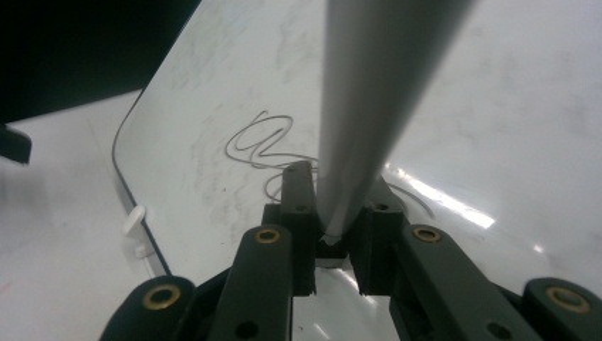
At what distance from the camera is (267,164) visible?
0.507ft

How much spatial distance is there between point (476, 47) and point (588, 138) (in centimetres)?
4.8

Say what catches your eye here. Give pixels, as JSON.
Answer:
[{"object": "grey marker", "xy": [369, 107]}]

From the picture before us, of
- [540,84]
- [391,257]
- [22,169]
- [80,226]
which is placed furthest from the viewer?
[22,169]

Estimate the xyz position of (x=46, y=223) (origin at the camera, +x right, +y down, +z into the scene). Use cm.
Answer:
(-20.7, 4.4, 24.9)

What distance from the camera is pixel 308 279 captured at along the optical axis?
0.257ft

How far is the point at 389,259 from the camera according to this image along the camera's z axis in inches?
2.95

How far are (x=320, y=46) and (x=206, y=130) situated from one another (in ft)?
0.29

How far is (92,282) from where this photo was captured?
8.01 inches

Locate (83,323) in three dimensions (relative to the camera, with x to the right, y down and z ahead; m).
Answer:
(-0.129, 0.091, 0.182)

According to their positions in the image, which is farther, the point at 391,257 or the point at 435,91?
the point at 435,91

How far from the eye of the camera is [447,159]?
10.5cm

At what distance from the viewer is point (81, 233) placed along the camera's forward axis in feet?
0.78

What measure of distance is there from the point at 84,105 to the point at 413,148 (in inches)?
18.63

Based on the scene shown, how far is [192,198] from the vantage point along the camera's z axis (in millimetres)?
181

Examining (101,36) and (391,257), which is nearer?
(391,257)

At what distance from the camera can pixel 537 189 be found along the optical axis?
8.8 centimetres

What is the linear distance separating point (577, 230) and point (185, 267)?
0.530 feet
